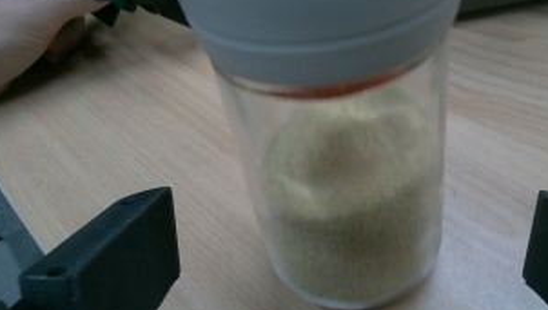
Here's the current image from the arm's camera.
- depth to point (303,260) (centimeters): 11
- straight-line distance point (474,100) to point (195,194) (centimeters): 12
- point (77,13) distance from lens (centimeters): 24
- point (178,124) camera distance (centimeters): 20
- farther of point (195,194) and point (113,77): point (113,77)
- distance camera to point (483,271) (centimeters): 12
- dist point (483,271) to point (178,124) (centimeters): 15
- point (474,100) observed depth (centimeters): 16
